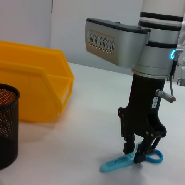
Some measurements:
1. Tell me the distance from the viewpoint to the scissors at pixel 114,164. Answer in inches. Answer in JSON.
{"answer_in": 14.8}
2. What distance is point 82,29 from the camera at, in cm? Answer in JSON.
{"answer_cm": 85.9}
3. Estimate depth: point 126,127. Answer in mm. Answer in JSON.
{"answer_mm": 369}
